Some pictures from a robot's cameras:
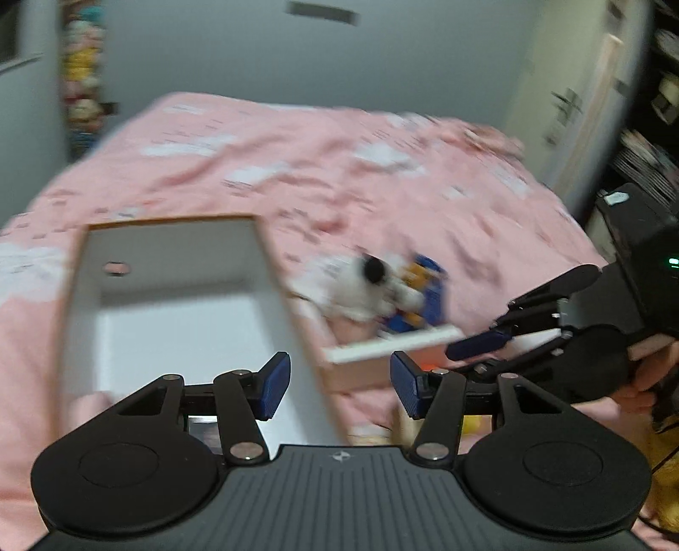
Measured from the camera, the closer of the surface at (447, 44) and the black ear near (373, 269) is the black ear near (373, 269).
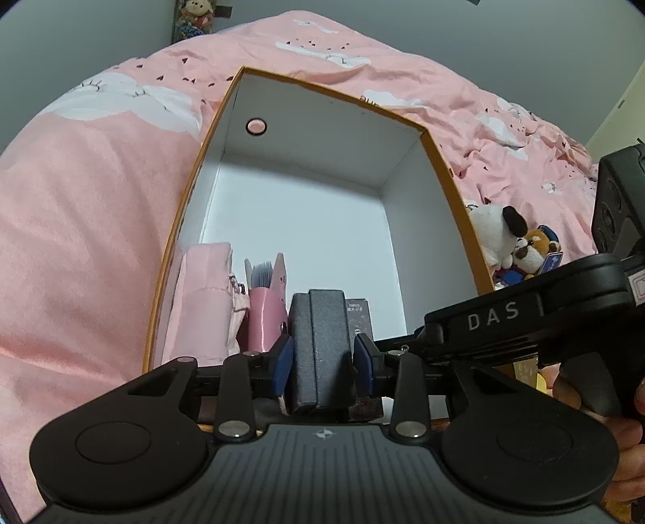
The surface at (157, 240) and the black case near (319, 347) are 13.0 centimeters apart.
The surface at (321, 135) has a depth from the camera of 31.3 centimeters.
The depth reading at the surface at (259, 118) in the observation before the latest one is 72.8 centimeters.
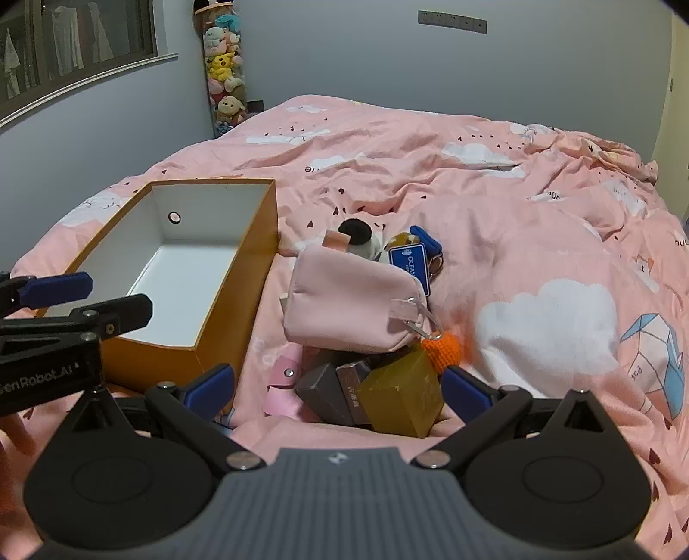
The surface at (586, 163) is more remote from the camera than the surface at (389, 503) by 72.6 centimeters.
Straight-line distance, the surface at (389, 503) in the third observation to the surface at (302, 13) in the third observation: 230.9 centimeters.
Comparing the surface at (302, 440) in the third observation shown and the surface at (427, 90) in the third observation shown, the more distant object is the surface at (427, 90) in the third observation shown.
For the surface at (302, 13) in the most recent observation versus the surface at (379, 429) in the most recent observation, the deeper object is the surface at (302, 13) in the most recent observation.
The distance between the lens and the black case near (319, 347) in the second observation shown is 14.9 centimeters.
